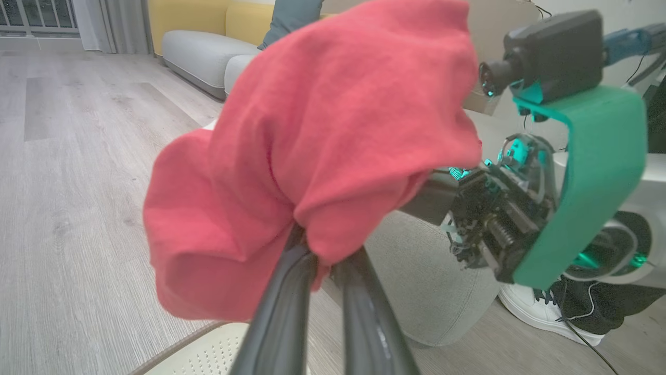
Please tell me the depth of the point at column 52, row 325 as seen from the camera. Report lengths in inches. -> 18.7
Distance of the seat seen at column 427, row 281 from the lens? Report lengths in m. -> 0.422
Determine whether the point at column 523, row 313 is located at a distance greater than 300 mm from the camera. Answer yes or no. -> Yes
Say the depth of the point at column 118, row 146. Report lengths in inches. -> 42.9
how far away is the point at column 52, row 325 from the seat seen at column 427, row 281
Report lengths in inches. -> 29.0
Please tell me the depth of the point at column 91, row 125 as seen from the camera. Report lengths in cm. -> 120.4
